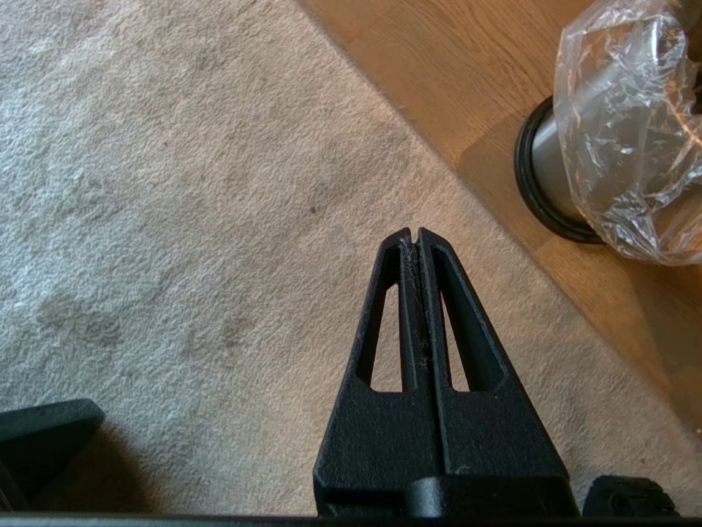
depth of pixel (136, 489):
25.3 inches
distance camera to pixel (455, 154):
27.2 inches
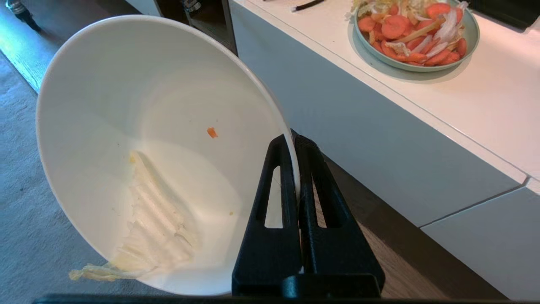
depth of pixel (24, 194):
31.5 inches
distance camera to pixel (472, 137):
14.9 inches
